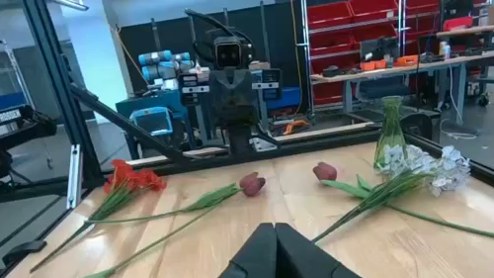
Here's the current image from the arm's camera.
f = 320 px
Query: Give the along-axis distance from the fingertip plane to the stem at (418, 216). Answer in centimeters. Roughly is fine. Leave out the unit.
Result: 29
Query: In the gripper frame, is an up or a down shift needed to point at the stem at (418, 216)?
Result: down
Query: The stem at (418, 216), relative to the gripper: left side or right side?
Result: right
